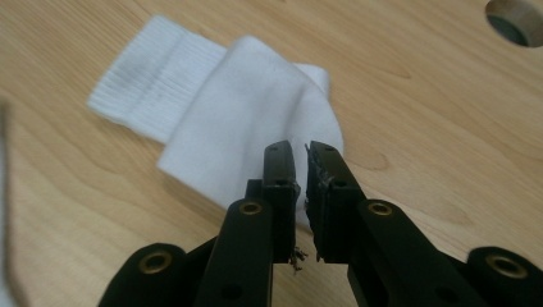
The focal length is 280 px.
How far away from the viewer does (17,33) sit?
16.0cm

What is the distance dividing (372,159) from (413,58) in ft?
0.269

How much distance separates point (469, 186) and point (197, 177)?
146mm

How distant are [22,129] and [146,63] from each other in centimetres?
7.1

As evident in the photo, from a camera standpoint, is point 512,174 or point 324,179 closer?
point 324,179

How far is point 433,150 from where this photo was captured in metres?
0.159

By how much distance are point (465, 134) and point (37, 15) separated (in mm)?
266

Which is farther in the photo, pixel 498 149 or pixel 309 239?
pixel 498 149

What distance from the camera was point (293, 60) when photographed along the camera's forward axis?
0.563 feet

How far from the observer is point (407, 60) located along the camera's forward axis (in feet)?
0.594

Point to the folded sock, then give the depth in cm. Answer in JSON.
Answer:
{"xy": [236, 122], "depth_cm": 11.0}

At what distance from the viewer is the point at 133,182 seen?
13.6 cm

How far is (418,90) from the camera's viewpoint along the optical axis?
173 millimetres

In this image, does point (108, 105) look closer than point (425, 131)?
Yes

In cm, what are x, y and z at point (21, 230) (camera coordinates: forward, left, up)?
(12.4, 11.2, -3.4)

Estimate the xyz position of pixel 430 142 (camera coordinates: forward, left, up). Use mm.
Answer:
(160, -93, 7)

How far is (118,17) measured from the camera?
0.562 ft

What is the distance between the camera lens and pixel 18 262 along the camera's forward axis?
11.9 cm
